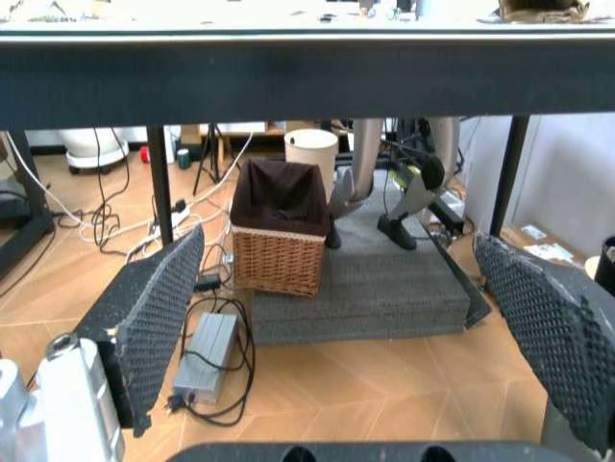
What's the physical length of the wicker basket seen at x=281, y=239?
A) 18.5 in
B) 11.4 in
B) 11.4 in
